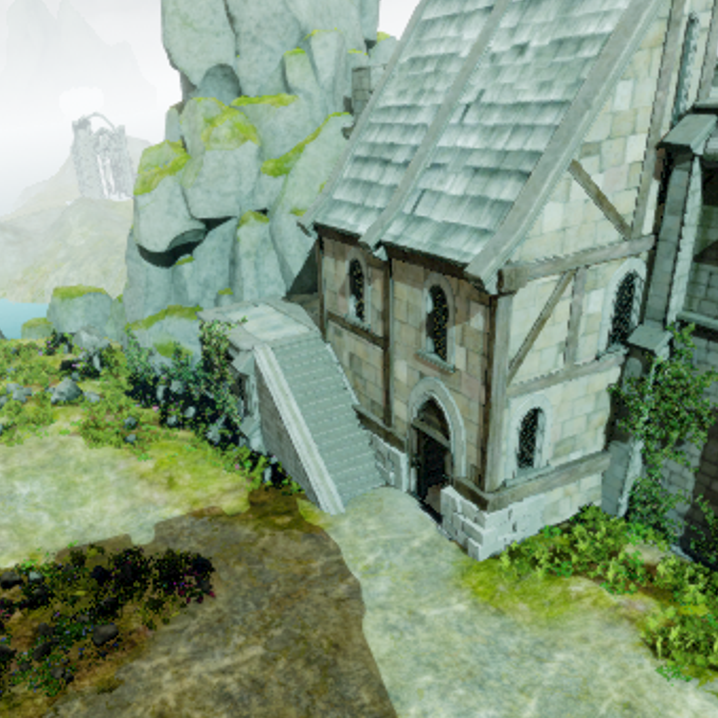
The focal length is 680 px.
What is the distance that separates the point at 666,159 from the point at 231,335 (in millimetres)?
13578

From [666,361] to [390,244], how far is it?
23.5ft

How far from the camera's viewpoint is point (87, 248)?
68861 millimetres

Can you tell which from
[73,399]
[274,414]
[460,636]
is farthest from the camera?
[73,399]

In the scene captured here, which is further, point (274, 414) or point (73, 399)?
point (73, 399)

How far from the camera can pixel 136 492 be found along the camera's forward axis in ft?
69.2

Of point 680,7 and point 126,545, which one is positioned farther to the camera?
point 126,545

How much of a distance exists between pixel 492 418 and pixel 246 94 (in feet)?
62.0

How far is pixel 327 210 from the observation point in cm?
2144

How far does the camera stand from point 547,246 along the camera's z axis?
52.6ft

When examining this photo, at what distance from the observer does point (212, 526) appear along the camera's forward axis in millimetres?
19515

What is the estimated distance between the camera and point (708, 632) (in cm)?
1511

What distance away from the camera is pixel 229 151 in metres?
26.9

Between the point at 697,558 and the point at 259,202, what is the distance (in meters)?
19.3

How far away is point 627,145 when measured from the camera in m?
16.3

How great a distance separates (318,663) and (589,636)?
19.7ft

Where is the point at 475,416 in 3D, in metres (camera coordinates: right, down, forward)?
(2.72, 1.50, 17.32)

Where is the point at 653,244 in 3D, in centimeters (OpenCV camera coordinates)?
(661, -250, 1754)

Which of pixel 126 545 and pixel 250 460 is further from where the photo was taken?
pixel 250 460

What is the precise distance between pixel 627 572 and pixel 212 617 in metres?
10.0

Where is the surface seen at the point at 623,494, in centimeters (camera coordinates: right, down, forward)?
(681, 371, 1901)

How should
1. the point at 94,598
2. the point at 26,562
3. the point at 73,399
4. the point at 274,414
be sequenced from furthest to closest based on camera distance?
the point at 73,399
the point at 274,414
the point at 26,562
the point at 94,598

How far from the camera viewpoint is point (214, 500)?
20804mm
